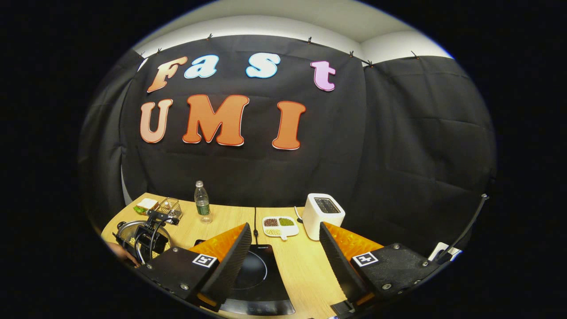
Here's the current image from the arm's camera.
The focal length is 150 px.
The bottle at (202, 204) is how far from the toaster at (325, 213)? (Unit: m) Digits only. 0.483
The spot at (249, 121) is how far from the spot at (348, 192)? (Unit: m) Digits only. 0.756
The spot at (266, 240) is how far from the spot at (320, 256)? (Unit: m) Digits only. 0.212
